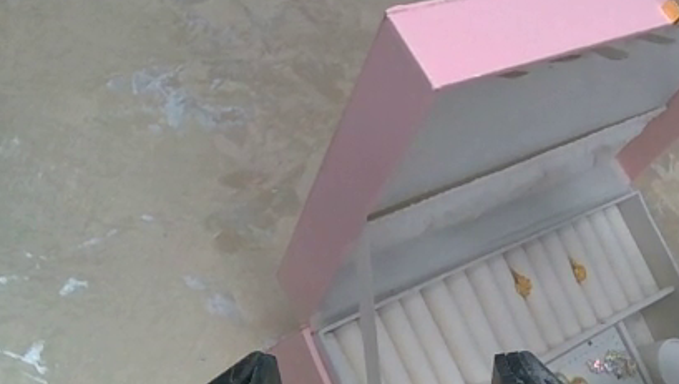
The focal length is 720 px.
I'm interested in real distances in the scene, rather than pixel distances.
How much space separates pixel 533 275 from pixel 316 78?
186 mm

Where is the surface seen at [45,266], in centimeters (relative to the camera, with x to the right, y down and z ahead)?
(-14.4, 3.8, 37.3)

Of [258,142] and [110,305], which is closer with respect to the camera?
[110,305]

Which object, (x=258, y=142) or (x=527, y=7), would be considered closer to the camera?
(x=527, y=7)

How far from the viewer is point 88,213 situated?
38.9 centimetres

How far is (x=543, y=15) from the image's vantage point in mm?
206

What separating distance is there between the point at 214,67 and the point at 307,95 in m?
0.06

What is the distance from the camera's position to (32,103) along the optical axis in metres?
0.40

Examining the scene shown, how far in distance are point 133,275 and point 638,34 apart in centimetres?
27.7

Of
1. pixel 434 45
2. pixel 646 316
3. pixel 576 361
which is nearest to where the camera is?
pixel 434 45

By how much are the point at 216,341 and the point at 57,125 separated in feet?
0.47

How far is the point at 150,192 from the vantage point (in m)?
0.40

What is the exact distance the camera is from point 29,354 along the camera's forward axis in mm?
357

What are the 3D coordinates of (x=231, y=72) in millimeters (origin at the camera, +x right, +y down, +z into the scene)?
(-63, -71, 447)

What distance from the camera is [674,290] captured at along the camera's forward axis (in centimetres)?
40.3

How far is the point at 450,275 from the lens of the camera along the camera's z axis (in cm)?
36.7

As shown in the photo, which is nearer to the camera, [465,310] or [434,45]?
[434,45]

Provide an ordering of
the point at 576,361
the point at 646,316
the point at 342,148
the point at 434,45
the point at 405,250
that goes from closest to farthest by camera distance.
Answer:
the point at 434,45
the point at 342,148
the point at 405,250
the point at 576,361
the point at 646,316

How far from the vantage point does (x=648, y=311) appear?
400mm

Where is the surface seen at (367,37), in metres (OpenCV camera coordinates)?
(0.021, -0.103, 0.490)

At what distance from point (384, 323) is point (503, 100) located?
0.14 m

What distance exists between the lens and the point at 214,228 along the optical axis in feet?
1.34

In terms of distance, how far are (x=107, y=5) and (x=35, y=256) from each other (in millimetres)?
153
